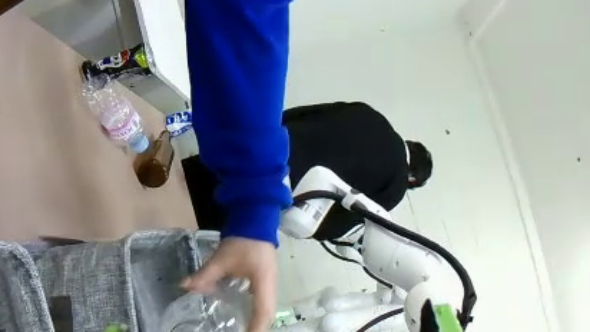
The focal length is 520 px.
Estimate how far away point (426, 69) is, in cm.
361.6
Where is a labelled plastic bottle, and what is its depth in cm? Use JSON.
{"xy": [115, 112], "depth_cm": 77.1}
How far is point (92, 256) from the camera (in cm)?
43.7
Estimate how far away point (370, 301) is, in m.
2.34
